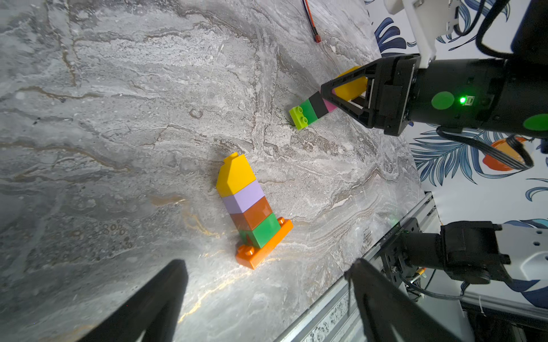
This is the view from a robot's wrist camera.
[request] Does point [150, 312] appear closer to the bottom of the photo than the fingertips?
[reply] yes
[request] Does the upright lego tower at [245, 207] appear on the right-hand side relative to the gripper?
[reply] no
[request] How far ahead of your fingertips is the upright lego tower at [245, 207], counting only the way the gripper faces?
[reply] 90 millimetres
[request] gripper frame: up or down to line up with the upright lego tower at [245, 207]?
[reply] down
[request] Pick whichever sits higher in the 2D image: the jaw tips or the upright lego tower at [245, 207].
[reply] the upright lego tower at [245, 207]
